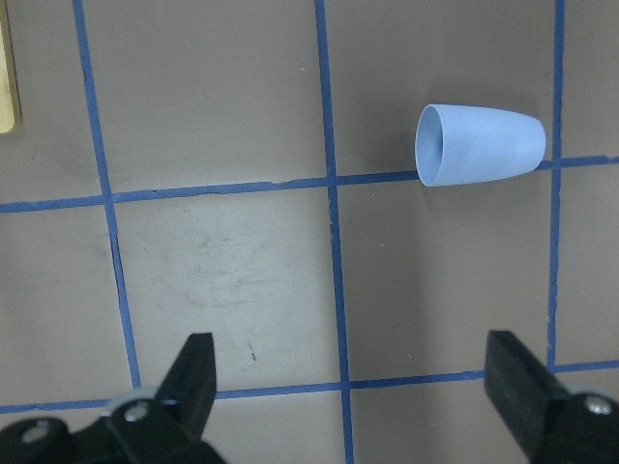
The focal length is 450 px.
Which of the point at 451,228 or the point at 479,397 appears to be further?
the point at 479,397

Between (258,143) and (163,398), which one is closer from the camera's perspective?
(163,398)

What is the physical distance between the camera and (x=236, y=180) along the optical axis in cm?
47.7

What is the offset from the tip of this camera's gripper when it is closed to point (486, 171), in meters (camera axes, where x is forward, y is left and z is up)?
(0.259, -0.144, 0.093)

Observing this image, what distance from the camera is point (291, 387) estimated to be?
20.58 inches

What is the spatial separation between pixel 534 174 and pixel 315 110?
24.2 centimetres

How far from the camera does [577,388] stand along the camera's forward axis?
528mm

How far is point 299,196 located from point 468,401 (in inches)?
12.26

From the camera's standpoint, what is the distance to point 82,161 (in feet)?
1.545

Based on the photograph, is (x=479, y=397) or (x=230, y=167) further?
(x=479, y=397)

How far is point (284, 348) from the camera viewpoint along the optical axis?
514 millimetres

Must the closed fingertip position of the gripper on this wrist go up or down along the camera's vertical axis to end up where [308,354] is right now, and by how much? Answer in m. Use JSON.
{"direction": "down", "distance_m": 0.102}

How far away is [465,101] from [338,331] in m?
0.282

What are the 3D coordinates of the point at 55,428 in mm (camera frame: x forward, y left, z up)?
(94, 55, -41)

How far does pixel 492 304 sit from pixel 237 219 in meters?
0.299

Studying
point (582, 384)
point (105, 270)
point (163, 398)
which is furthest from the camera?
point (582, 384)

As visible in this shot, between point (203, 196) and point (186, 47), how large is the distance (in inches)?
5.91

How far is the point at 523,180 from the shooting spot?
0.483 meters

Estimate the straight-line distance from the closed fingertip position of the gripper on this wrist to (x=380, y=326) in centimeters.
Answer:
36.3

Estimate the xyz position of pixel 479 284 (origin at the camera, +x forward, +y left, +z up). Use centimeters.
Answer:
(50.3, -18.0, -6.0)

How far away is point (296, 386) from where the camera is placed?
20.58 inches

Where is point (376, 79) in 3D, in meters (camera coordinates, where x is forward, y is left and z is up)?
(0.462, -0.060, 0.154)

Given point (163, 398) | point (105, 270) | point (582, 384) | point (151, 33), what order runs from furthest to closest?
point (582, 384), point (105, 270), point (151, 33), point (163, 398)

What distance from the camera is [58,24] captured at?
0.446m

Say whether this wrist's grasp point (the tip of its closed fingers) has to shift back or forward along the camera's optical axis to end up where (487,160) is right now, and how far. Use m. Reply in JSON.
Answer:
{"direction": "forward", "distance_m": 0.252}

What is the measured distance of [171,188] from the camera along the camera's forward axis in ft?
1.568

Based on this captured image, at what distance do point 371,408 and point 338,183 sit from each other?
10.50 inches
